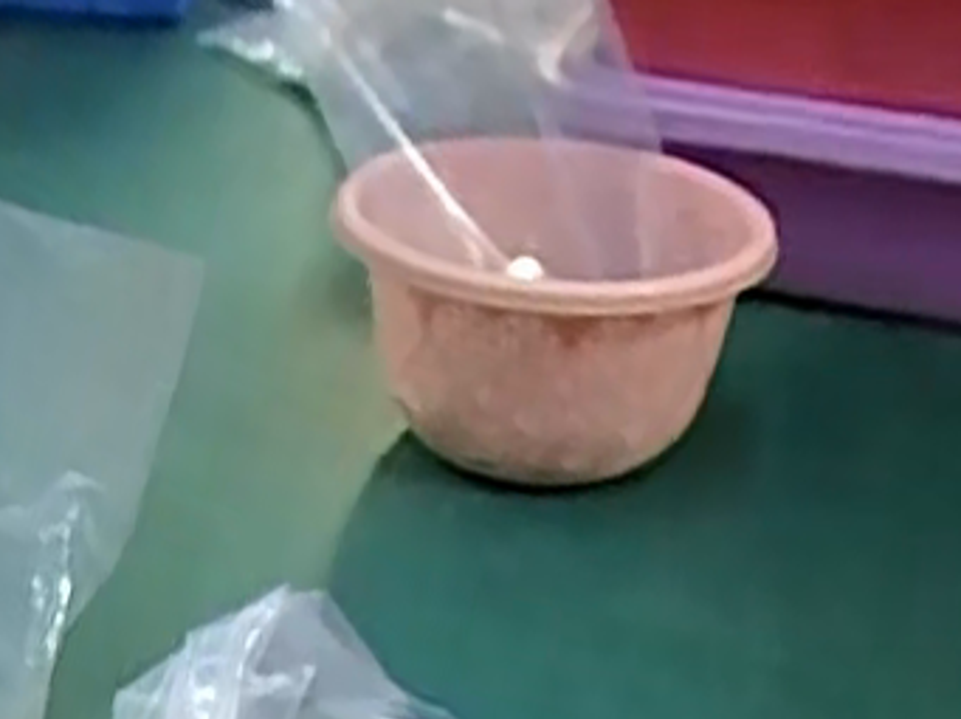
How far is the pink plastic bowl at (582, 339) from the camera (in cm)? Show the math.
Edge pixels: (335, 234), (776, 234)
Real size: about 15.9 cm
Size in the image = 776 - 335 = 441 px
Focal length: about 1830 px
Depth = focal length * real size / size in the image = 1830 * 15.9 / 441 = 66.0 cm
